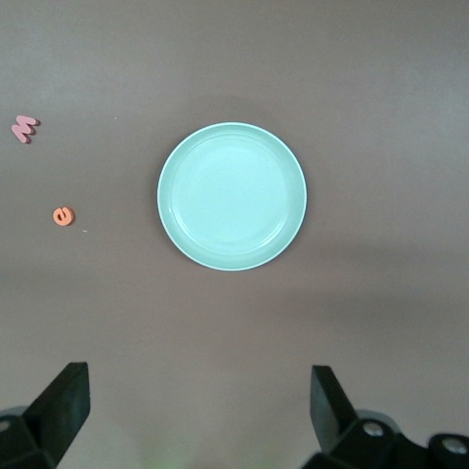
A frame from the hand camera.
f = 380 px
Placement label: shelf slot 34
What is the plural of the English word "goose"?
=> The plural of "goose" is "geese".
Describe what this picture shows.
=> A turquoise plate lies on a plain grey-brown surface with a small pink piece and a small orange piece to its left, and two dark gripper fingers reach in from the bottom.
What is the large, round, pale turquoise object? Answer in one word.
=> Plate
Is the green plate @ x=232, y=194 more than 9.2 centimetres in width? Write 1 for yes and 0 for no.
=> 1
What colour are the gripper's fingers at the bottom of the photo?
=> Black
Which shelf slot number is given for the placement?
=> The placement is shelf slot 34.
